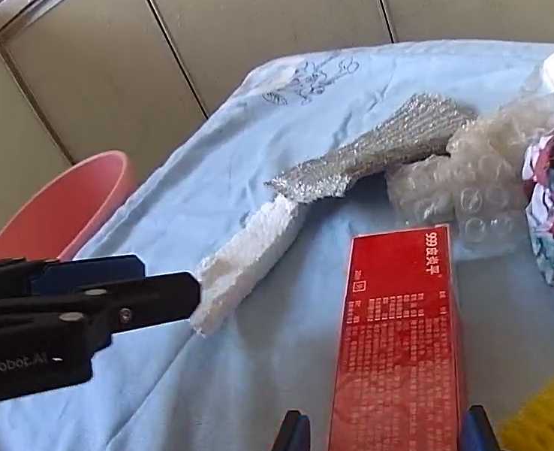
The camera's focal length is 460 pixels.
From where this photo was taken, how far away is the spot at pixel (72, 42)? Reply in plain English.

Maybe 863 millimeters.

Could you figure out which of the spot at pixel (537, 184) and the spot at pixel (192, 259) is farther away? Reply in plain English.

The spot at pixel (192, 259) is deeper.

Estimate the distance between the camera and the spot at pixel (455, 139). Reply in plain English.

Estimated at 198 millimeters.

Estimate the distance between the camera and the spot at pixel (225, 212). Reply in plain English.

The spot at pixel (225, 212) sits about 297 millimeters away.

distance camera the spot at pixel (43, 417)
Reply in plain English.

Maybe 229 millimeters.

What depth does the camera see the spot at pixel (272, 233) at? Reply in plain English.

The depth is 241 millimeters.

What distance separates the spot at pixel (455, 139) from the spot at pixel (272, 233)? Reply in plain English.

Around 103 millimeters.

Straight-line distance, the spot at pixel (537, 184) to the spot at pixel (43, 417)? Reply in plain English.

roughly 280 millimeters

